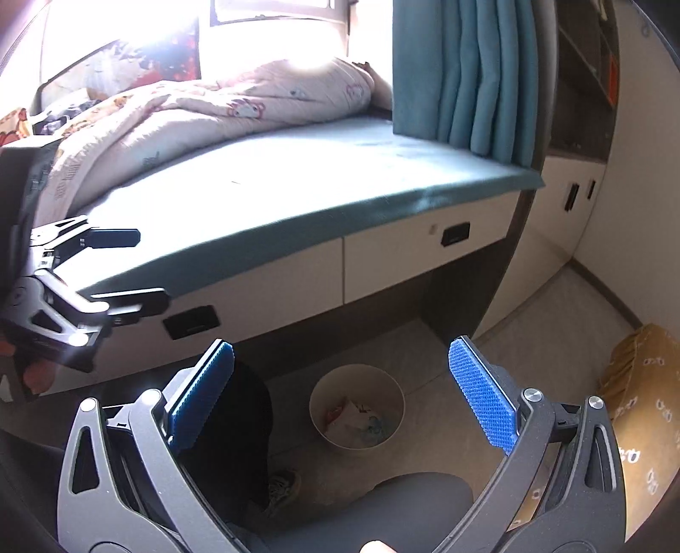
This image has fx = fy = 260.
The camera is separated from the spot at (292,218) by 0.260 m.
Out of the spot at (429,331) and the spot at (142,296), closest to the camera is the spot at (142,296).
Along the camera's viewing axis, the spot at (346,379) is 0.702 m out.
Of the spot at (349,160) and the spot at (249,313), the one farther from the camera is the spot at (349,160).
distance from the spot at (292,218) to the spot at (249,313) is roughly 0.151 m
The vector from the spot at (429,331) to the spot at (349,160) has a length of 0.883 m.
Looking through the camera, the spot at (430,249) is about 0.435 m away.
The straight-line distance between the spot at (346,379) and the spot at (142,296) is 0.664 m.
